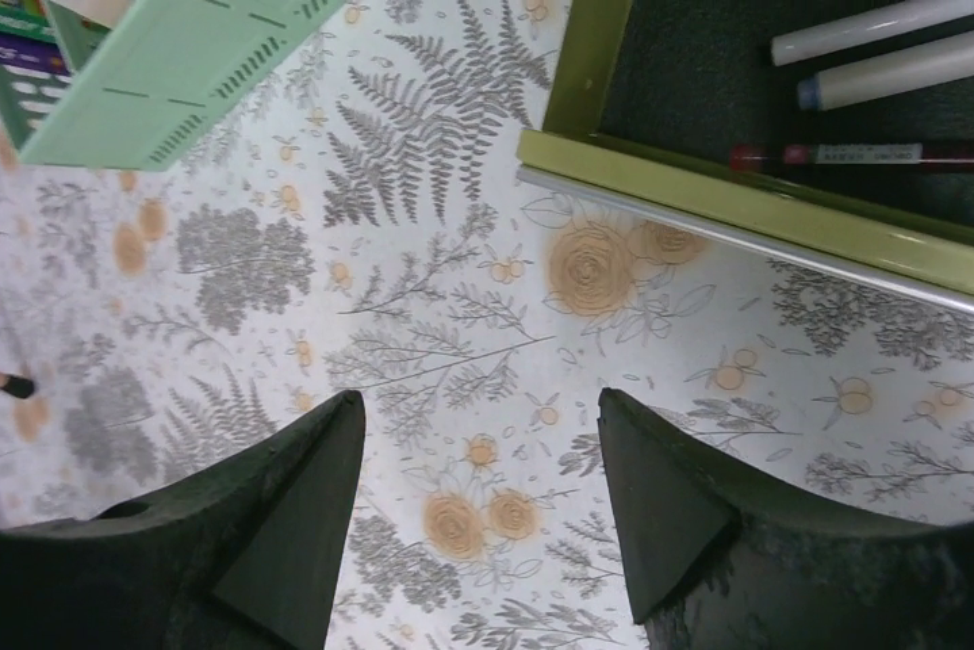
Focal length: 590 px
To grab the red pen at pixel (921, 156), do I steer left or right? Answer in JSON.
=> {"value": "right"}
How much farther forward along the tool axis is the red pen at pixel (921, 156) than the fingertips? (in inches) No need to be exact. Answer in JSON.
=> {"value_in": 3}
